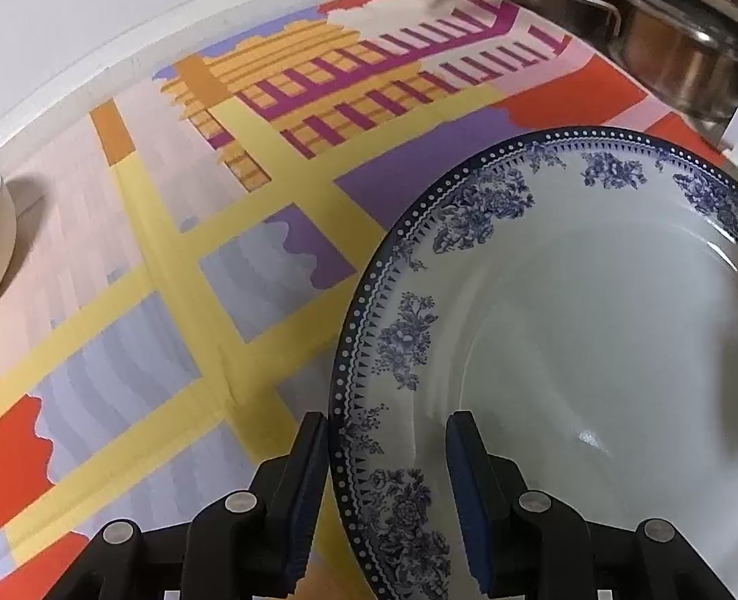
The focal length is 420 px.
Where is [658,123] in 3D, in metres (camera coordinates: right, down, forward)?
(0.225, -0.143, 0.254)

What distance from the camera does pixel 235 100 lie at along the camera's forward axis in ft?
0.935

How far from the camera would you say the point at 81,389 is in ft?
0.575

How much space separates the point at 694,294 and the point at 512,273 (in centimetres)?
8.1

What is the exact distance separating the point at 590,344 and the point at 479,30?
33.5 cm

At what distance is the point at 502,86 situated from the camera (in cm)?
27.5

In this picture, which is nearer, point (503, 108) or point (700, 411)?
point (700, 411)

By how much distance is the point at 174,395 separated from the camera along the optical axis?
0.565 ft

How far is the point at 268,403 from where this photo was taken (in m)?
0.168

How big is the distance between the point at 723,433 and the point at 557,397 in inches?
3.03

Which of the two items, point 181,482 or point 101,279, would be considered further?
point 101,279

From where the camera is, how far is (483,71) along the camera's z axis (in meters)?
0.288

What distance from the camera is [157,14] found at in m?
0.284

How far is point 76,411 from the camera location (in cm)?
17.0

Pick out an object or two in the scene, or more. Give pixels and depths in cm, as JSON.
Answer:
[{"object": "blue-patterned plate", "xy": [586, 358], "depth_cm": 13.1}]

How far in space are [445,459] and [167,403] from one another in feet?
0.413

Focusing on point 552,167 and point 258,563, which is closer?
point 258,563

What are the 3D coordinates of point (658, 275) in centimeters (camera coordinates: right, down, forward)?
(11.3, -1.1, 13.7)
